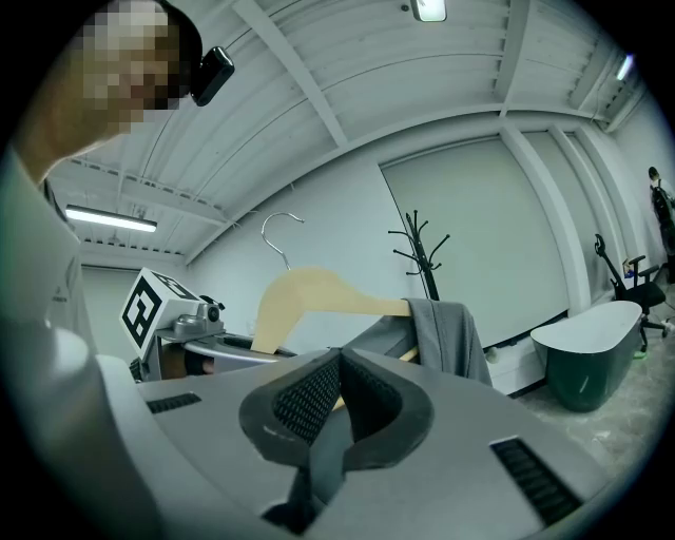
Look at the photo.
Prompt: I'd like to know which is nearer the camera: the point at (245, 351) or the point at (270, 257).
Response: The point at (245, 351)

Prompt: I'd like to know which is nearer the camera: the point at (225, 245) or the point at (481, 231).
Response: The point at (481, 231)

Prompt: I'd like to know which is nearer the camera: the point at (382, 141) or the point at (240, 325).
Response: The point at (382, 141)

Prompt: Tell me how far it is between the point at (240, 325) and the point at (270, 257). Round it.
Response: 1.1 meters

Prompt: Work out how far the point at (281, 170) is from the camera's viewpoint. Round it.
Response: 1.6 meters

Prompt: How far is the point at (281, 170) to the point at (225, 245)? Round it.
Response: 1.5 meters

